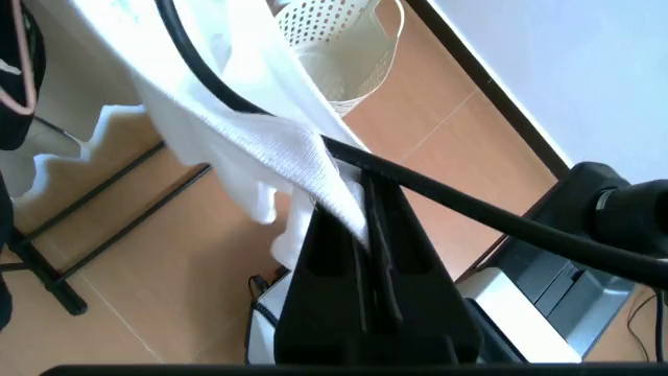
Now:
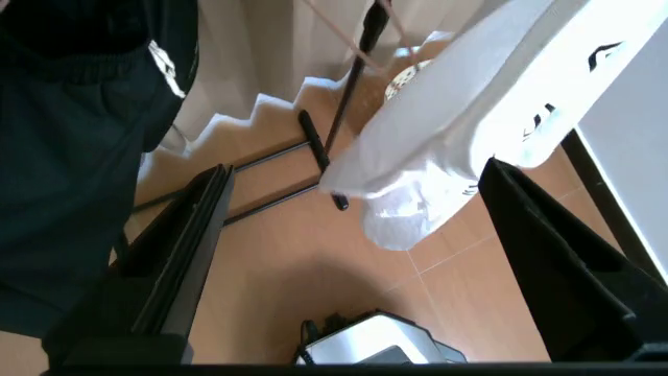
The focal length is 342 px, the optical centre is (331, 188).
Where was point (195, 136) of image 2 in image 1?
[89, 134]
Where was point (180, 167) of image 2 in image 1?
[82, 171]
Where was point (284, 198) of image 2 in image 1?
[203, 172]
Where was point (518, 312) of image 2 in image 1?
[448, 214]
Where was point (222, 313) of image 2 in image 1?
[175, 298]
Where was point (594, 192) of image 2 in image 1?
[488, 89]
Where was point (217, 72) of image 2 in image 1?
[78, 56]
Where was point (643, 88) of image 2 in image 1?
out of view
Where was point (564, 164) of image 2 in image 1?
[458, 71]
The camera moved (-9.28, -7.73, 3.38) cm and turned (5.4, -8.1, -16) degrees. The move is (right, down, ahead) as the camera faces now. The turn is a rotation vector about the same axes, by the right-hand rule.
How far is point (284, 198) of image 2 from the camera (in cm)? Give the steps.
In image 1: (203, 172)
Lens distortion: small
Corrected for the turn = (203, 172) rotated by (-5.4, 8.1, 16) degrees = (260, 177)
Parallax in x = 260 - 284 = -24 px
Pixels from centre = 260 - 331 = -71 px
Depth = (focal length * move right - pixels from centre * move ahead) / parallax = (342 * (-9.28) - (-71) * 3.38) / (-24) = (-3173.76 - (-239.98)) / (-24) = -2933.78 / (-24) = 122.2 cm
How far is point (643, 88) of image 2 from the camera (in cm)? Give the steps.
In image 1: out of view, so can't triangulate
Depth: about 105.0 cm
